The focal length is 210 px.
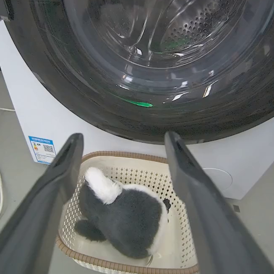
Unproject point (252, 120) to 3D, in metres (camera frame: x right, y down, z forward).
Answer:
(0.189, -0.027, 0.338)

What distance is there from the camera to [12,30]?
307 millimetres

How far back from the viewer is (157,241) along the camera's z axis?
415 mm

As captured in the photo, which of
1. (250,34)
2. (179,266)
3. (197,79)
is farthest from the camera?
(179,266)

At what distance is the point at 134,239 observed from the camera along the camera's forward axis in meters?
0.409

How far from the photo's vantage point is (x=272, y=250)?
1.690ft

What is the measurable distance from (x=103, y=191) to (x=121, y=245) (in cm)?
11.2

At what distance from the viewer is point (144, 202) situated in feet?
1.438

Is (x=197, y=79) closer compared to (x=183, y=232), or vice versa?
(x=197, y=79)

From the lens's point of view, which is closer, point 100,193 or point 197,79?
point 197,79

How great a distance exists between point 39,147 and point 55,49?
1.013ft

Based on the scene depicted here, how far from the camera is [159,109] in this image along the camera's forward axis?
0.372 meters

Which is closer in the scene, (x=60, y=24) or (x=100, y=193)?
(x=60, y=24)

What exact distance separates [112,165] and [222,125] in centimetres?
27.2

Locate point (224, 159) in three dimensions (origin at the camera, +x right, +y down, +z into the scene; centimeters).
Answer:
(19.8, 5.2, 47.5)

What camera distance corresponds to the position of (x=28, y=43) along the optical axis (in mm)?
321

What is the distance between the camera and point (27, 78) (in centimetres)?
40.2

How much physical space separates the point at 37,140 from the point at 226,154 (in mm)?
465

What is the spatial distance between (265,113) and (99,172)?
34.1cm

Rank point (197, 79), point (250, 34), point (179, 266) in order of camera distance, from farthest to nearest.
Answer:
point (179, 266), point (197, 79), point (250, 34)

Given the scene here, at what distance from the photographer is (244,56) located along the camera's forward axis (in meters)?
0.321

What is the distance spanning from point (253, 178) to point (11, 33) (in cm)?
59.1

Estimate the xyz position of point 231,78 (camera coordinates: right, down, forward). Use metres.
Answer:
(0.151, -0.094, 0.329)
